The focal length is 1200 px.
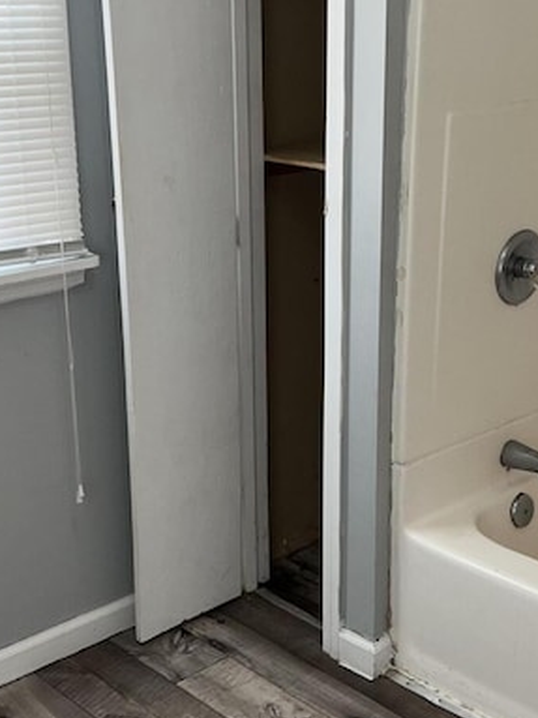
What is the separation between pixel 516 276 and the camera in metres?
2.66

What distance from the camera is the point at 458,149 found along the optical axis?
96.0 inches

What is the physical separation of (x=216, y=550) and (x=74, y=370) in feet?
1.98

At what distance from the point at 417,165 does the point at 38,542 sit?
3.84ft

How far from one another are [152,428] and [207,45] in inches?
33.1

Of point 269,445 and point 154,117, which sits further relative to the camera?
point 269,445

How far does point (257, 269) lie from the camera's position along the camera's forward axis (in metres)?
2.82

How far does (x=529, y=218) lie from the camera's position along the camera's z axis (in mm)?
2667

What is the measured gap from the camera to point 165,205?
2.58m

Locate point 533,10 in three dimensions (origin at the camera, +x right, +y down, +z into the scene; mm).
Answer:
(553, -728, 2509)

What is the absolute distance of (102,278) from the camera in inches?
104

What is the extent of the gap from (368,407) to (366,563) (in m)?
0.36

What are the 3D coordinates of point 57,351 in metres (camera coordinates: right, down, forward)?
(-0.46, -0.02, 2.60)

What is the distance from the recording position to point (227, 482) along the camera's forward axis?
289 centimetres

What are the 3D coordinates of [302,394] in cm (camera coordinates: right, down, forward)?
(9, 10, 326)

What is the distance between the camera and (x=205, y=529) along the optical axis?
287 centimetres

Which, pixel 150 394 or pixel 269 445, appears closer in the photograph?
pixel 150 394

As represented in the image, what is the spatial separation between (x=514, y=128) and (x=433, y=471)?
758 millimetres

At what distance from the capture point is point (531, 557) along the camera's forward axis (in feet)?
8.76

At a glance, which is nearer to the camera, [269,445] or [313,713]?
[313,713]

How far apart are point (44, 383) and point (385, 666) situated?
3.27 ft
